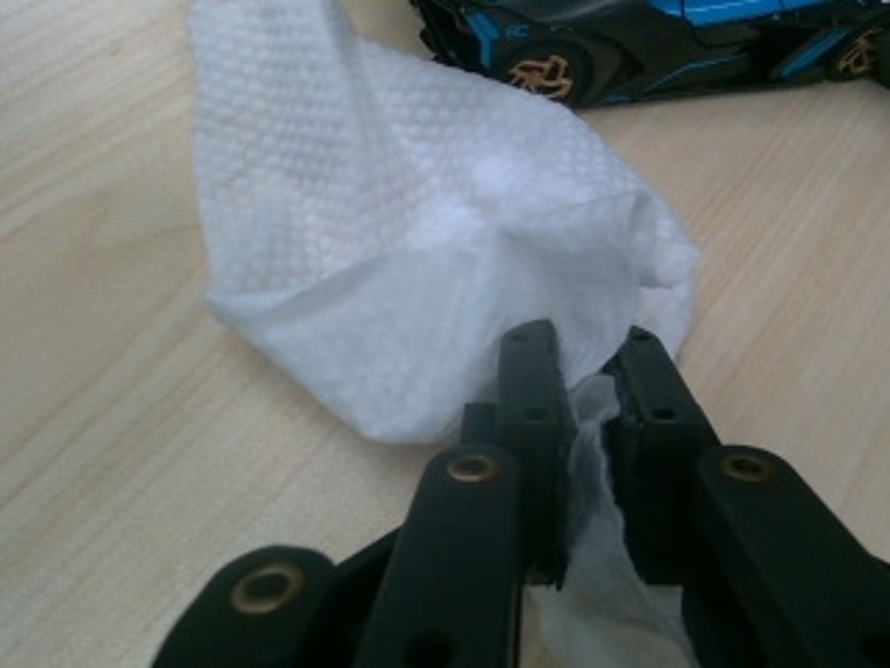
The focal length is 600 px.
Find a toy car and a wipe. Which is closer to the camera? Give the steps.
Toy car: at (593, 51), depth: about 12.9 cm
Wipe: at (429, 215), depth: about 9.9 cm
Depths: 9.9 < 12.9
Closer to the camera: wipe
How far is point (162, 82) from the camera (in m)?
0.13
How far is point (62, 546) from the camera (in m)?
0.09
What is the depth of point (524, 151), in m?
0.11
